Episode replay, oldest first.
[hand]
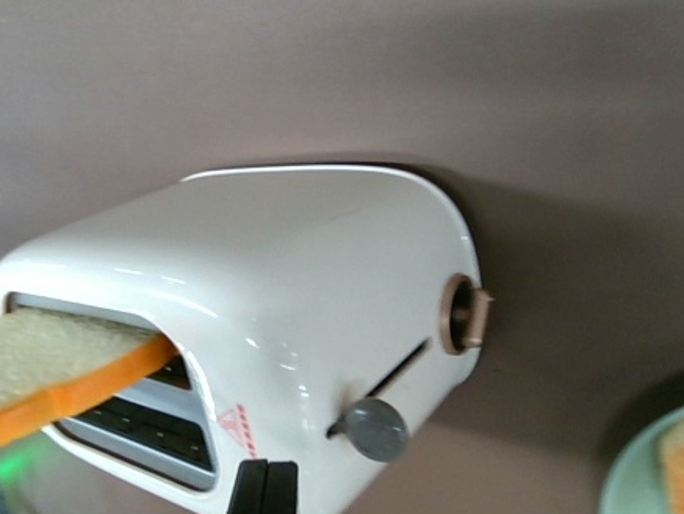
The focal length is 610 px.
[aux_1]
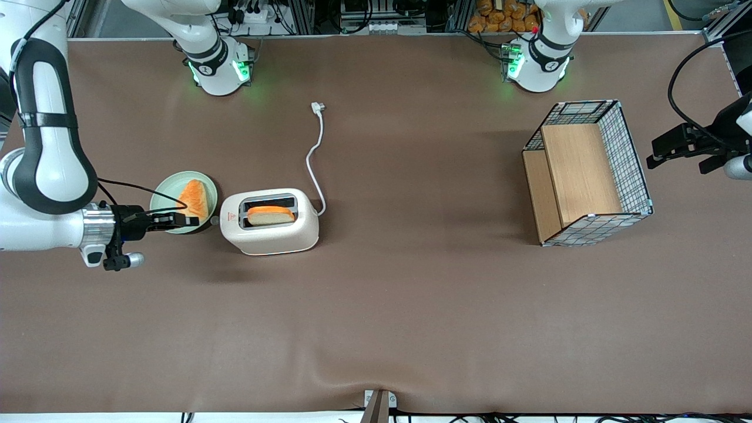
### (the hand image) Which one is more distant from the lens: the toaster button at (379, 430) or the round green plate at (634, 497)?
The round green plate

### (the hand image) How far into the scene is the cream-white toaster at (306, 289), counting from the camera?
22.2 centimeters

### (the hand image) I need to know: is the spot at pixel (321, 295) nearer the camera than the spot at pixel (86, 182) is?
Yes

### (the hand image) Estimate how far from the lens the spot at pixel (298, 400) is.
21.1 centimeters

